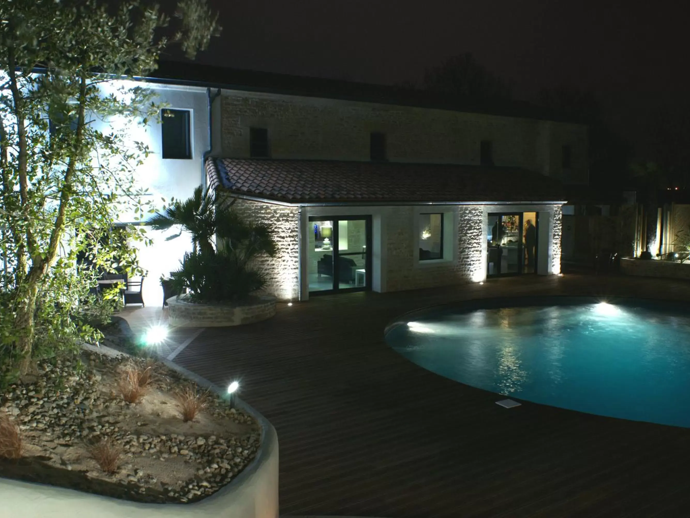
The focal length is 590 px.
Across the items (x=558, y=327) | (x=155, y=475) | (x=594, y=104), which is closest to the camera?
(x=155, y=475)

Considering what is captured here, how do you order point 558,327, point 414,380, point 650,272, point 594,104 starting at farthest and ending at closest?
point 594,104
point 650,272
point 558,327
point 414,380

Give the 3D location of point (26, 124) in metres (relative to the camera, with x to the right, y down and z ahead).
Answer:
(-3.45, -1.45, 6.32)

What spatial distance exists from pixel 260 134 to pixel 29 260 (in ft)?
40.1

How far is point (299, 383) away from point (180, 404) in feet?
10.6

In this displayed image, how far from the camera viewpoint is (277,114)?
1754 cm

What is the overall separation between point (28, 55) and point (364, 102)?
46.5 ft

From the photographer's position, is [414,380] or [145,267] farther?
[145,267]

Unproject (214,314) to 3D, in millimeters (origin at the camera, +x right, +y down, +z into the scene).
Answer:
(-2872, 1223, 12866)

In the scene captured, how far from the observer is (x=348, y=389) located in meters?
8.52

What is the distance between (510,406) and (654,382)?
3.96m

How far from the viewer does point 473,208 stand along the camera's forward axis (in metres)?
18.5

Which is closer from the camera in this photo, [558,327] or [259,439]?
[259,439]

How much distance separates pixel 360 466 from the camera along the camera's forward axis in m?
5.98

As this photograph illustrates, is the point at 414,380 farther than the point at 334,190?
No

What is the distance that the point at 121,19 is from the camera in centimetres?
604

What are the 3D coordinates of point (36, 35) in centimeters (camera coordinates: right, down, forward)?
(-285, -206, 540)

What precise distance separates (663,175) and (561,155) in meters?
3.99

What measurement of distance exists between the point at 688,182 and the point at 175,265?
37519 millimetres

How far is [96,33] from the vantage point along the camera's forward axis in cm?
575

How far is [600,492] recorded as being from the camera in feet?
17.9

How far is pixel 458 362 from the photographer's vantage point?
36.5 ft

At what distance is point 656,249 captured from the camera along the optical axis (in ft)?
69.6
